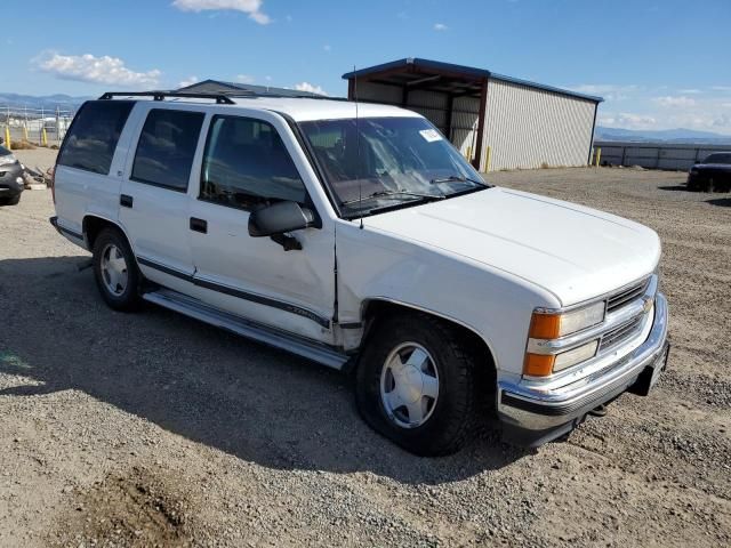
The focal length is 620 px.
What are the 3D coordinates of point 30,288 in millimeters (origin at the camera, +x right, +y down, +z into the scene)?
(-3521, 150, 6473)

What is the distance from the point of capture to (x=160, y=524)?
293 cm

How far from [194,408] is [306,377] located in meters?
0.85

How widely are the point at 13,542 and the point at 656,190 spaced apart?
22.8 meters

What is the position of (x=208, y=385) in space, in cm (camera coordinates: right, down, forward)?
(-111, 79, 437)

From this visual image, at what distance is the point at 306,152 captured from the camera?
3.96 metres

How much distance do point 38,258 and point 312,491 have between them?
603 centimetres

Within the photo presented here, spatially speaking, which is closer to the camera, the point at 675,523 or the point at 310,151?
the point at 675,523

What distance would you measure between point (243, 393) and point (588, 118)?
130 ft

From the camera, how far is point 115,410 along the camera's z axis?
3.99 meters

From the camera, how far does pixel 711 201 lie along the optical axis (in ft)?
57.9

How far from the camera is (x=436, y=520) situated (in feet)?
9.89

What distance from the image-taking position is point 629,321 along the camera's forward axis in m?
3.49

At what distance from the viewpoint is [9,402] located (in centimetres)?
407

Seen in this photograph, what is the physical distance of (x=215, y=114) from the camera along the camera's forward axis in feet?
14.9

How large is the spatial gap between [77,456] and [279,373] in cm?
151

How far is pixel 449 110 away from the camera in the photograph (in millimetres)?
35250

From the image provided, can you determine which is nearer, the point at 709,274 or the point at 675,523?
the point at 675,523

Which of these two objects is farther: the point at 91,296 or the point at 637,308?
the point at 91,296

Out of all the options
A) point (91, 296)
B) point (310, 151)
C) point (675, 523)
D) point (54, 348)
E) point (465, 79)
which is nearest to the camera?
point (675, 523)

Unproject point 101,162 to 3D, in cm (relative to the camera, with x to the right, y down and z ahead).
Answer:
(-241, -101, 561)

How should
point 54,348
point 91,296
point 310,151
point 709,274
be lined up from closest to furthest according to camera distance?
point 310,151, point 54,348, point 91,296, point 709,274

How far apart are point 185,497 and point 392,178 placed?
233 cm
